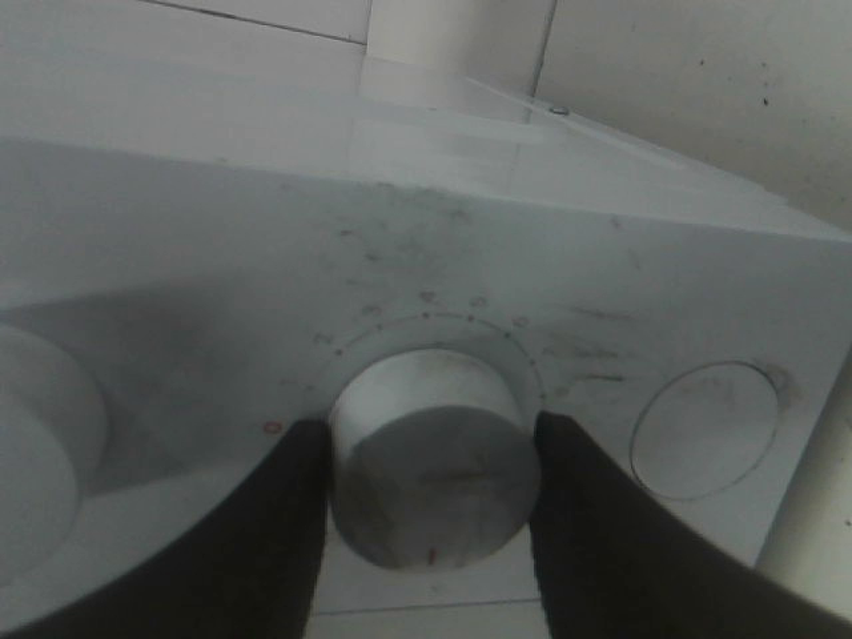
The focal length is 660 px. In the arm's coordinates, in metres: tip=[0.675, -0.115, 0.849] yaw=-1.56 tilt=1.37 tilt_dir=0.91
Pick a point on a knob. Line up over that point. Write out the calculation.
Knob: pixel (434, 466)
Spot straight below the gripper: (426, 466)
Error right in the image ≈ 0.011 m
Error up in the image ≈ -0.001 m
Image right, in the arm's axes = (cos(yaw), sin(yaw)) = (cos(-1.56), sin(-1.56)) = (0.011, -1.000)
Image up, in the arm's axes = (-sin(yaw), cos(yaw)) = (1.000, 0.011)
Move = error right × image right + error up × image up = 0.011 × (0.011, -1.000) + (-0.001) × (1.000, 0.011) = (-0.001, -0.011) m
New position = tip + move = (0.675, -0.115) + (-0.001, -0.011) = (0.674, -0.126) m
Distance to move = √((-0.001)² + (-0.011)²) = 0.011 m
Lined up before the move (within 0.02 m)? 0.011 < 0.02, so yes
